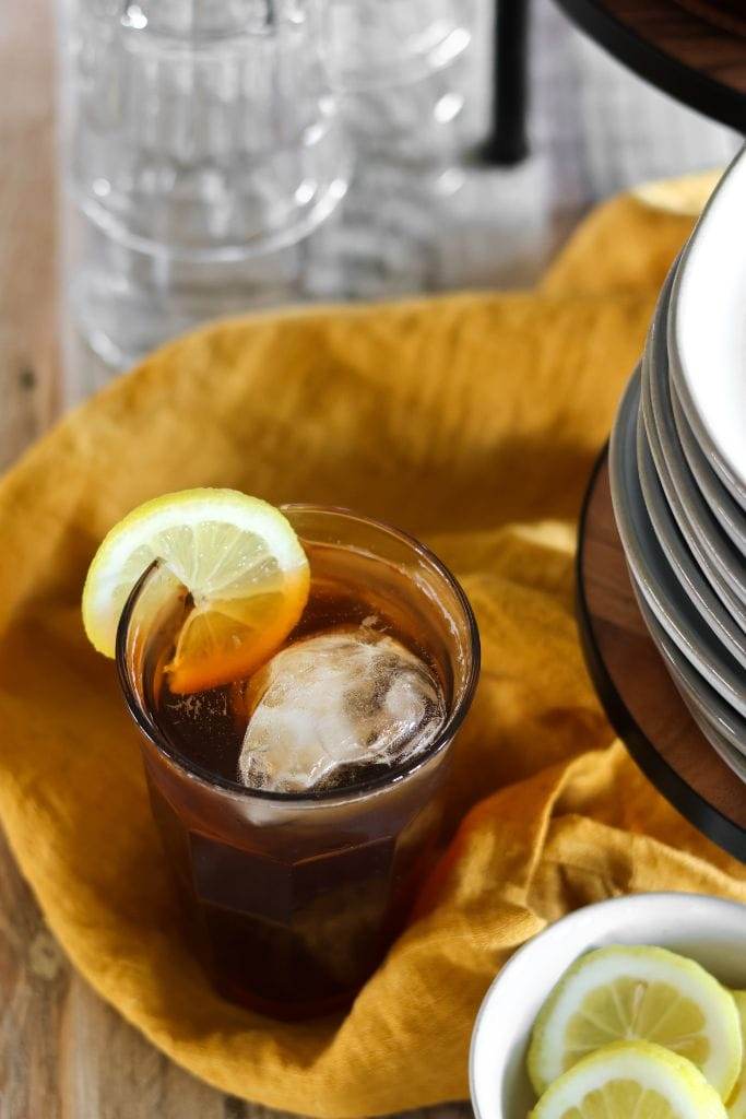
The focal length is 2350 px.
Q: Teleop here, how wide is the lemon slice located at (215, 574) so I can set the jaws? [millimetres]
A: About 54 millimetres
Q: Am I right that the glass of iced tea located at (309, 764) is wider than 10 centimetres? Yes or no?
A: No
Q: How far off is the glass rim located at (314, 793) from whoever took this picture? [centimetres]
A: About 53.8 centimetres
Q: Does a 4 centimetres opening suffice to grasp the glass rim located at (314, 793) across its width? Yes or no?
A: No
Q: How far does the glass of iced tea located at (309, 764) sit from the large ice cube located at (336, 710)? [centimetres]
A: About 1.8 centimetres
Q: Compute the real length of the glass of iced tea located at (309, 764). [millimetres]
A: About 123 millimetres
